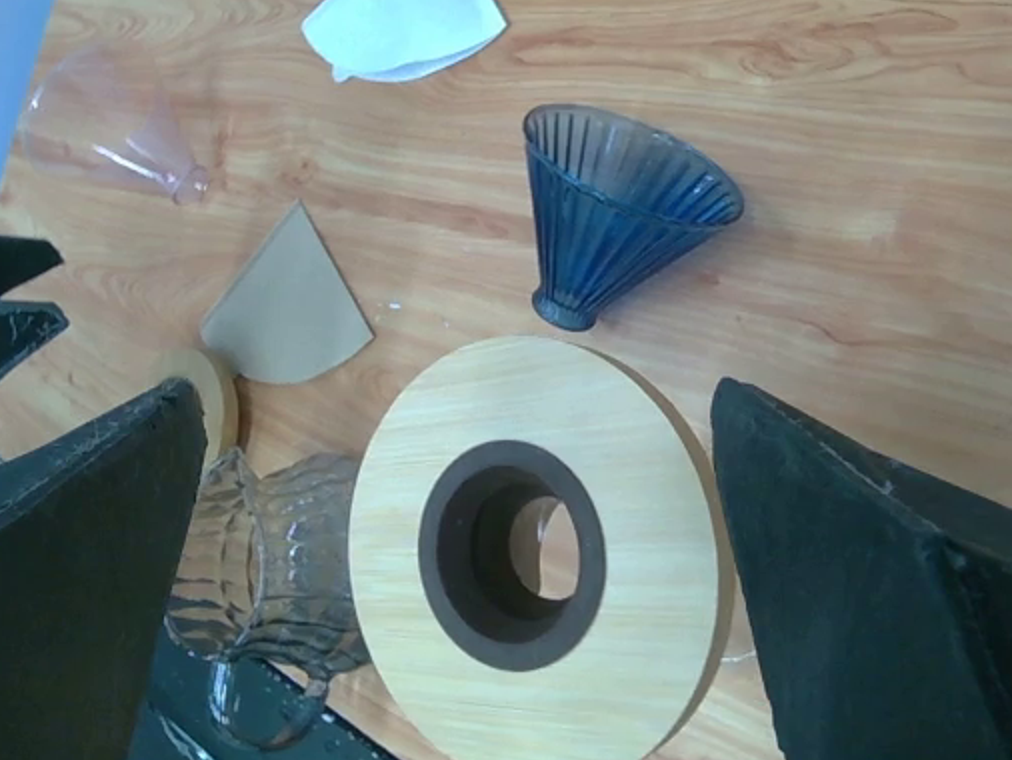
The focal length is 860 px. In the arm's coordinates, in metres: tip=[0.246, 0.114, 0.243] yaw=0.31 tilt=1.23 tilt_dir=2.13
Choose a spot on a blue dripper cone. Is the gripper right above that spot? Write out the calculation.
Blue dripper cone: at (633, 197)
Where the gripper would land: (629, 447)
Offset right in the image ≈ -0.036 m
Offset up in the image ≈ 0.110 m
Image right, in the arm's axes = (cos(yaw), sin(yaw)) = (cos(0.31), sin(0.31)) = (0.952, 0.305)
Image up, in the arm's axes = (-sin(yaw), cos(yaw)) = (-0.305, 0.952)
Move = offset right · image right + offset up · image up = -0.036 · (0.952, 0.305) + 0.110 · (-0.305, 0.952) = (-0.068, 0.094) m
Goal = tip + move = (0.246, 0.114) + (-0.068, 0.094) = (0.178, 0.208) m
Length of the move = √((-0.068)² + 0.094²) = 0.116 m
Lined up (within 0.02 m)? 0.116 ≥ 0.02, so no
